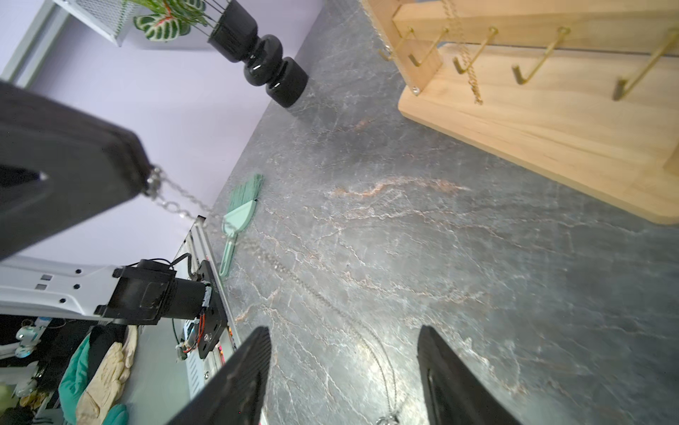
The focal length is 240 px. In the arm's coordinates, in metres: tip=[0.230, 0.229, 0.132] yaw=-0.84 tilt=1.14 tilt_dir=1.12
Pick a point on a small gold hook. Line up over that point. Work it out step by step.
Small gold hook: at (491, 30)
Spot straight below the gripper: (448, 351)
Gap right in the image ≈ 0.091 m
Gap up in the image ≈ 0.156 m
Image right, in the arm's axes = (cos(yaw), sin(yaw)) = (cos(-0.84), sin(-0.84)) = (0.667, -0.745)
Image up, in the arm's axes = (-sin(yaw), cos(yaw)) = (0.745, 0.667)
Move = gap right · image right + gap up · image up = 0.091 · (0.667, -0.745) + 0.156 · (0.745, 0.667) = (0.177, 0.036) m
Goal = tip + move = (0.230, 0.229) + (0.177, 0.036) = (0.407, 0.265) m
Distance to move = √(0.177² + 0.036²) = 0.181 m
Lined up before the move (within 0.02 m)? 0.181 ≥ 0.02, so no
